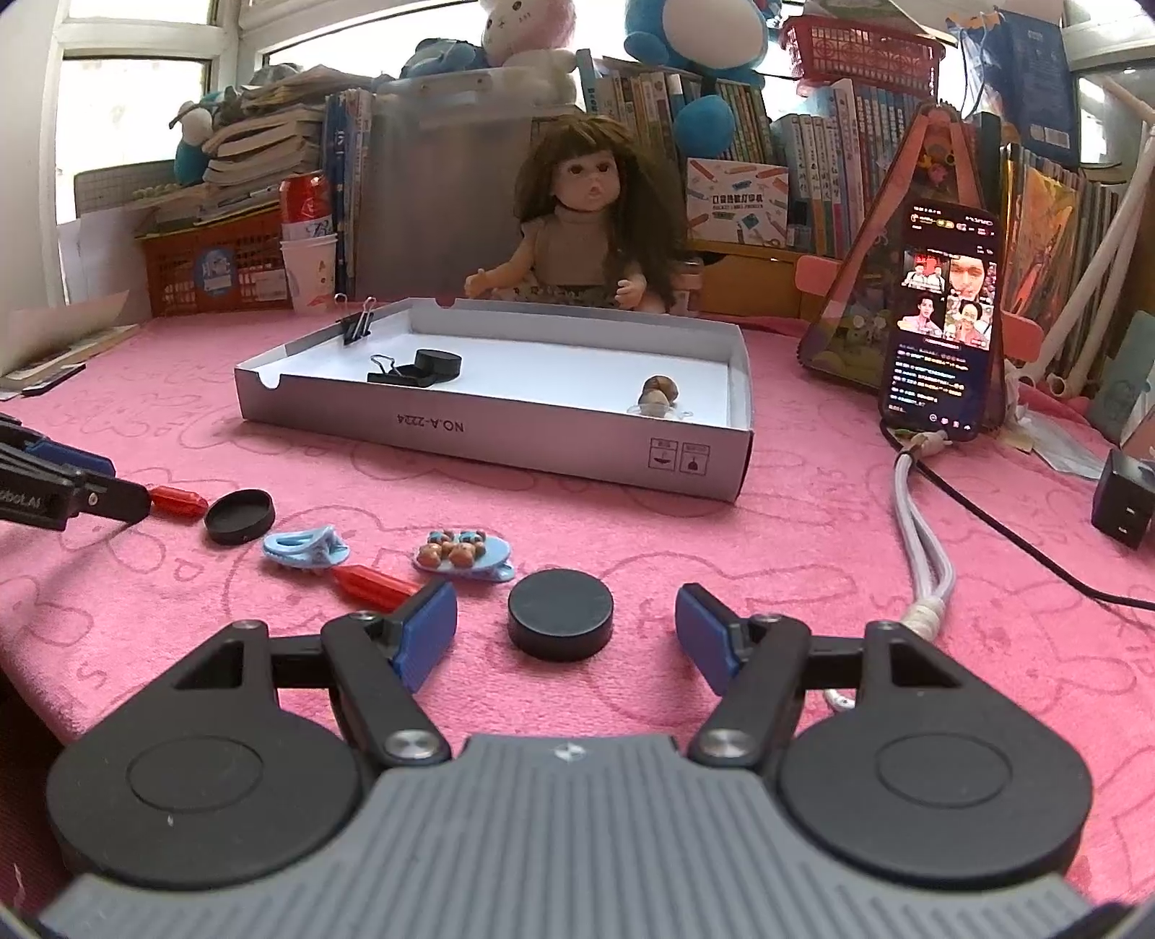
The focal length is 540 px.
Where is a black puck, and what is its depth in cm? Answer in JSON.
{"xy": [560, 611], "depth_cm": 16.0}
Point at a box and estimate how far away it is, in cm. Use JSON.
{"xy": [499, 441], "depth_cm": 25.5}
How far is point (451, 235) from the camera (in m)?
0.615
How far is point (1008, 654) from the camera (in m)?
0.142
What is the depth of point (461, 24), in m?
0.659
